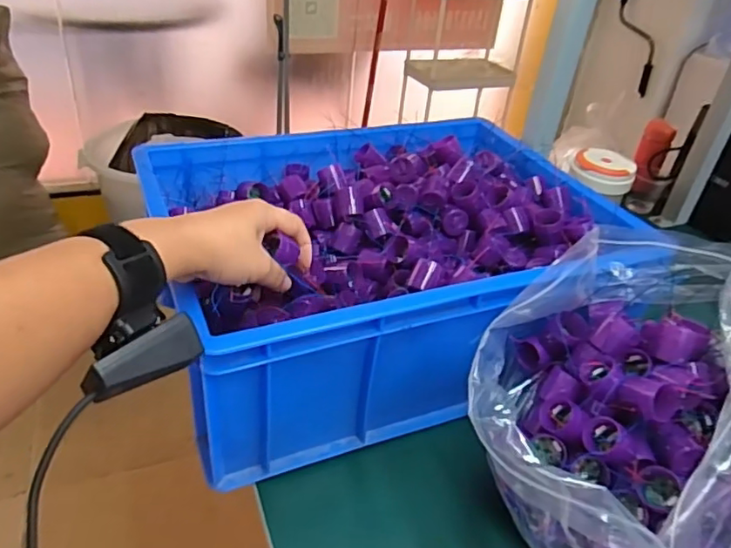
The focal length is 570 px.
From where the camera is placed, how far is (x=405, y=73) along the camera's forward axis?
2.152m

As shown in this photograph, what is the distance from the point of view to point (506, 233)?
61.7 cm

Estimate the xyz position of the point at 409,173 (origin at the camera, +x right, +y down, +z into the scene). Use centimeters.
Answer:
(4.7, -10.8, 61.7)

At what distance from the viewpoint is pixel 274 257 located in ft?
1.475

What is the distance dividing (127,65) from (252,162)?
1.584 meters

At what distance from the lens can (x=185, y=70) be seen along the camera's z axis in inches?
83.40

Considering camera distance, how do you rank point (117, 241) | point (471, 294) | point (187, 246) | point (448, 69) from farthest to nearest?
point (448, 69), point (471, 294), point (187, 246), point (117, 241)

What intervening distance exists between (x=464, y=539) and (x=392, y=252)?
10.52 inches

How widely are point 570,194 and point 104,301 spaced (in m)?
0.520

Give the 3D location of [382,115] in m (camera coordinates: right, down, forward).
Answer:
(0.068, -0.620, 2.228)

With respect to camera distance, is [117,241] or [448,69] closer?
[117,241]

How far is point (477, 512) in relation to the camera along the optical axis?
0.499 metres

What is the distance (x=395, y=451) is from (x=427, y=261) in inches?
7.21

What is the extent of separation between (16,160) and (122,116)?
485mm

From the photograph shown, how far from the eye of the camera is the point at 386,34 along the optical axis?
212.7cm

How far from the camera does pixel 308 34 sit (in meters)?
2.048

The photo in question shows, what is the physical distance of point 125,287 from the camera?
1.077 feet

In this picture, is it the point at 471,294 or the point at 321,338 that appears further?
the point at 471,294

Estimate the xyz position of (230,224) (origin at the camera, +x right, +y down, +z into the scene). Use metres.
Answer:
(-0.097, -0.036, 0.407)

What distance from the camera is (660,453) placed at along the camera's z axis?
17.58 inches

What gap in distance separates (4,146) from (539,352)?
1609 millimetres

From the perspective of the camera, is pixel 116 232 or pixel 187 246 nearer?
pixel 116 232

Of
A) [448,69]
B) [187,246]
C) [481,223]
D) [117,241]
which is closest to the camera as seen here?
[117,241]
